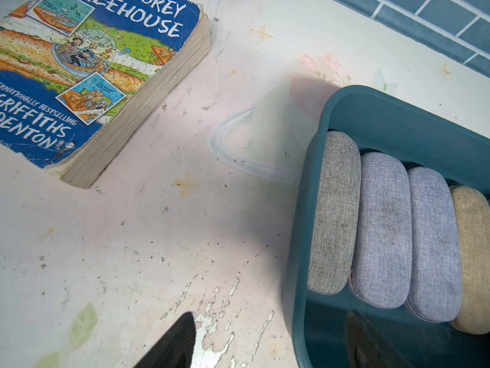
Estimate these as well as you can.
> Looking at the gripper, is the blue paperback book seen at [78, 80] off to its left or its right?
That's left.
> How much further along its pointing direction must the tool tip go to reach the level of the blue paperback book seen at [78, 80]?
Looks like 135 mm.
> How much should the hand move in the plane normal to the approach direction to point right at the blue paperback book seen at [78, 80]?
The gripper should go 164 mm to the left and 90 mm up.
